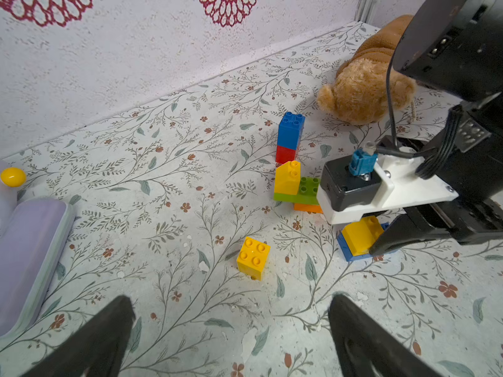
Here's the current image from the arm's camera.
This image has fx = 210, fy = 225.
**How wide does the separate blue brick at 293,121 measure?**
0.034 m

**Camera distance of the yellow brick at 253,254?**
0.247 m

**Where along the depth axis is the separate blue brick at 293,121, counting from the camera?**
0.315 m

